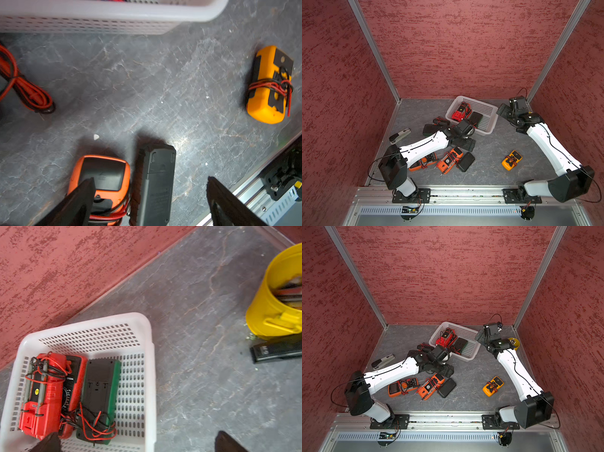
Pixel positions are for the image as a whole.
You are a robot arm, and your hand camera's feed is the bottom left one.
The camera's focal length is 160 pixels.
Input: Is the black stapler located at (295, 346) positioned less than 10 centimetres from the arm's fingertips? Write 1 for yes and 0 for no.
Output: 0
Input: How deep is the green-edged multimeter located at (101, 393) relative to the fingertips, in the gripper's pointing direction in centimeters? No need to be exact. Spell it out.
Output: twenty-one centimetres
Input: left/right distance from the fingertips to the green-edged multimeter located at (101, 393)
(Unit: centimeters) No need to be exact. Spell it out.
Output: eight centimetres left
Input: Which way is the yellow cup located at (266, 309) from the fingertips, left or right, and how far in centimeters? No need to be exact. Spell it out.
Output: nineteen centimetres right
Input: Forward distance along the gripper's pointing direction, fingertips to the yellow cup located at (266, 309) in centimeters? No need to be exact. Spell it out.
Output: seventeen centimetres
